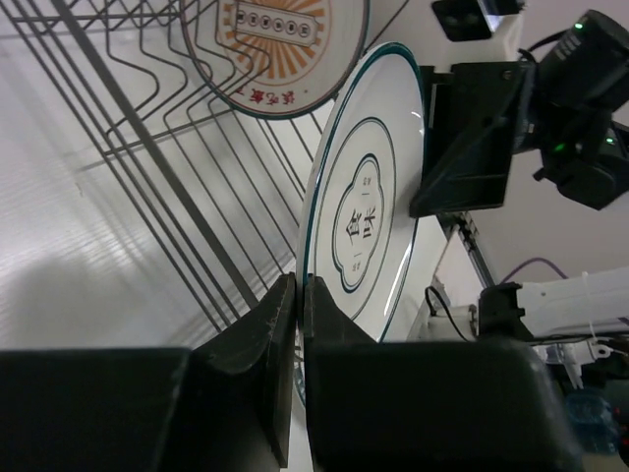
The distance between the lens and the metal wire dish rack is 0.399 metres.
